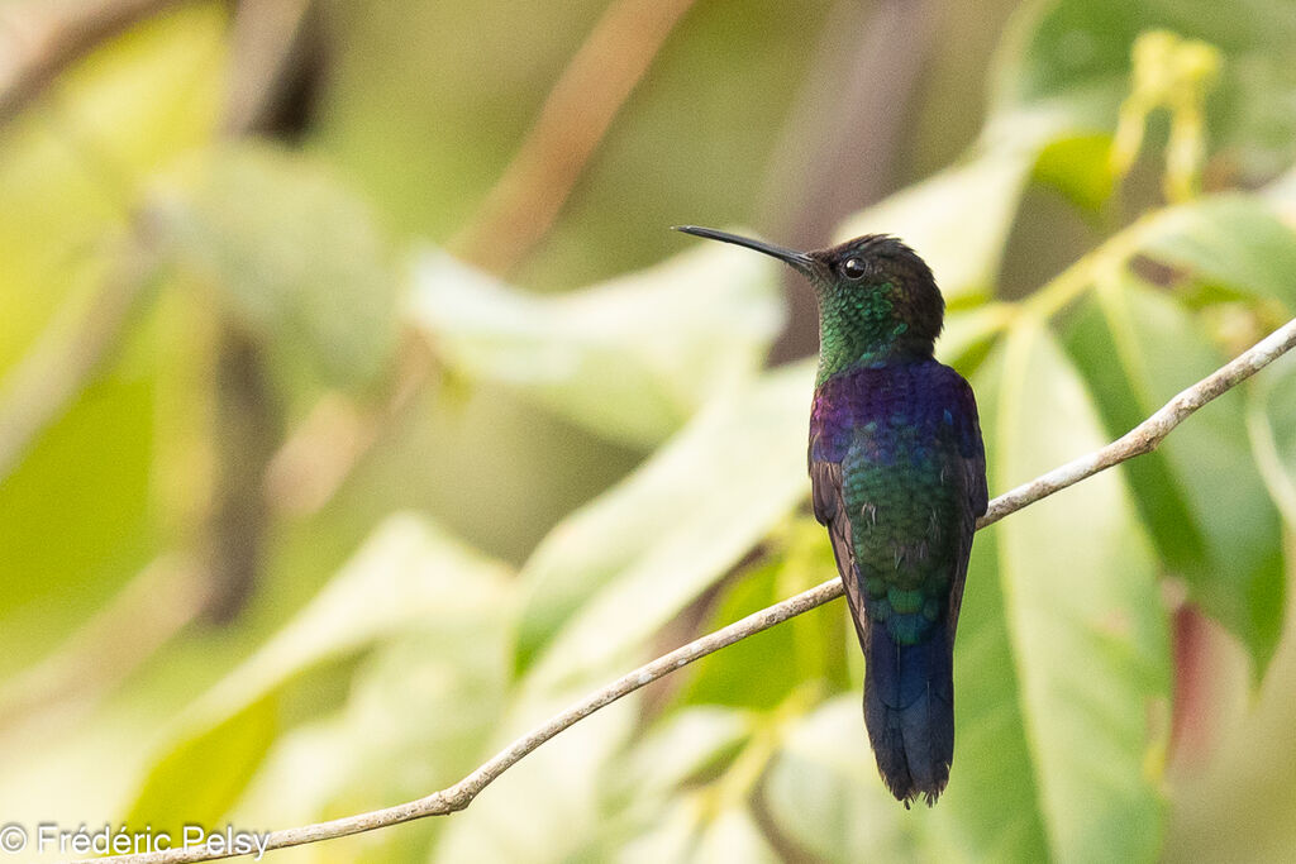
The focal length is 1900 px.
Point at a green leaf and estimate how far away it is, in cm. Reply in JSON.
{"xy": [1189, 463], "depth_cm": 31.6}
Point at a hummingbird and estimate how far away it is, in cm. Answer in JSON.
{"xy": [895, 490], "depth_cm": 26.7}
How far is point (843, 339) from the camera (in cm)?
29.0
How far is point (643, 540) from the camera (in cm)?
32.9
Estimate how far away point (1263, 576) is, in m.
0.31
